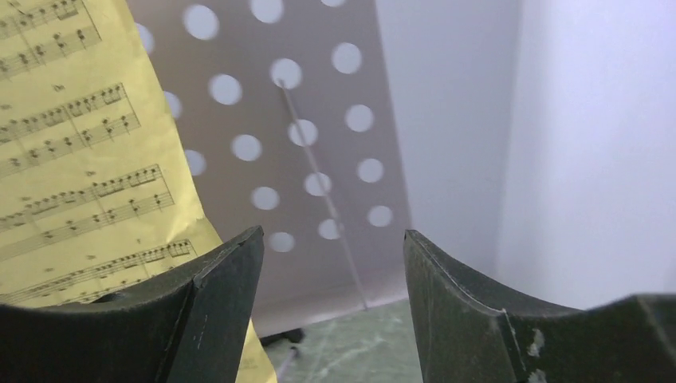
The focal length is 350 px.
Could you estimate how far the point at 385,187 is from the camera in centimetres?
27.7

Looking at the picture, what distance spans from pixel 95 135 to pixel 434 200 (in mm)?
244

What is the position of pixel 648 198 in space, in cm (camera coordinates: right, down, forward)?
(30.9, 0.8, 34.7)

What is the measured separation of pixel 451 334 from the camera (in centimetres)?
8.0

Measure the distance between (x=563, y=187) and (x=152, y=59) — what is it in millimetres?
540

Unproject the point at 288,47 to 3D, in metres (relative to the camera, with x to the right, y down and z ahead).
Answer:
(-0.036, -0.092, 0.223)

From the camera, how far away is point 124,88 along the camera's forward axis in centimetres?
16.1

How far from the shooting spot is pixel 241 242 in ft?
0.39

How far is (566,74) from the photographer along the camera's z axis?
1.547 ft

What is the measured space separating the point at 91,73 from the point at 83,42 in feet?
0.04

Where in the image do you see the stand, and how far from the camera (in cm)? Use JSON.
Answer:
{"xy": [264, 119], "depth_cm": 24.0}

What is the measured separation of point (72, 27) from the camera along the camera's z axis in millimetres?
155

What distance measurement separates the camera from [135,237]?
0.18 meters

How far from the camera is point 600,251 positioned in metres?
0.43

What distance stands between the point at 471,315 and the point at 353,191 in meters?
0.21

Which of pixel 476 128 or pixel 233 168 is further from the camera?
pixel 476 128

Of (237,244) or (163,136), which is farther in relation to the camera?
(163,136)

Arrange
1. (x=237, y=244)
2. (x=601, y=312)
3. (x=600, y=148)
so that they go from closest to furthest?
(x=601, y=312)
(x=237, y=244)
(x=600, y=148)
